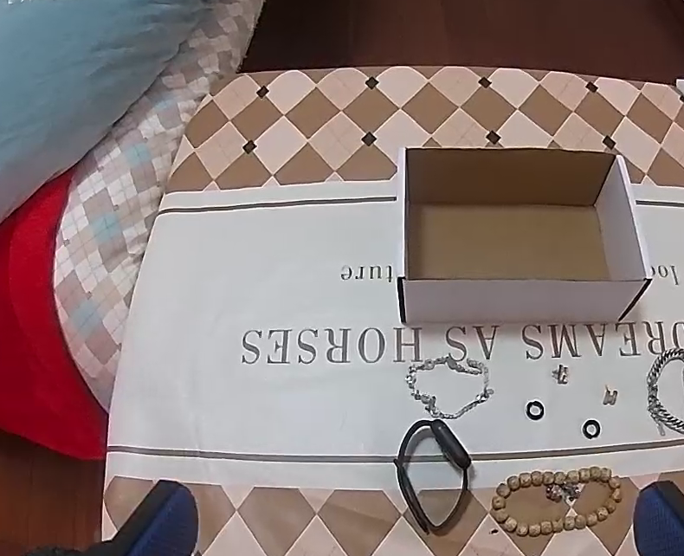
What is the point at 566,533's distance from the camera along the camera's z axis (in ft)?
1.030

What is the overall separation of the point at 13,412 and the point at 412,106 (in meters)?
0.600

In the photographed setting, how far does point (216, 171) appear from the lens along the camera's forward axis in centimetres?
51.5

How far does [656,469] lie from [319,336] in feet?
0.917

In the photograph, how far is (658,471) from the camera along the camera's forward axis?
12.68 inches

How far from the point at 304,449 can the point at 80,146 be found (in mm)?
369

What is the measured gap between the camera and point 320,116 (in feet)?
1.749

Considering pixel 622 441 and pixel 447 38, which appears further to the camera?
pixel 447 38

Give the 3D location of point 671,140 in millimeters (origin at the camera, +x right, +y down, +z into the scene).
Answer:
(339, -154, 470)

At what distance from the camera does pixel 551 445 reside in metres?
0.346

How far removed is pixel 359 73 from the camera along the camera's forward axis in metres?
0.558

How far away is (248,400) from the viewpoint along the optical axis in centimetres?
39.6

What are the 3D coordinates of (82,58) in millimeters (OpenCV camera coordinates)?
(-262, -220, 453)

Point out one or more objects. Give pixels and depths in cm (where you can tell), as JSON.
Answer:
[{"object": "thick silver chain", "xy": [674, 393]}, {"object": "black band", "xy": [430, 474]}, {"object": "open cardboard box", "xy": [517, 240], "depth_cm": 43.0}, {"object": "blue quilt", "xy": [1, 28]}, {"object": "thin silver bracelet", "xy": [448, 387]}, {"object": "wooden bead bracelet", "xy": [556, 501]}]

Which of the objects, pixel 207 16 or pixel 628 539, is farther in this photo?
pixel 207 16

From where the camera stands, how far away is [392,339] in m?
0.404

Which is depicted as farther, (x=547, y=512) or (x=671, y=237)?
(x=671, y=237)

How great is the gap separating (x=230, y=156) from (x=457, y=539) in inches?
16.02
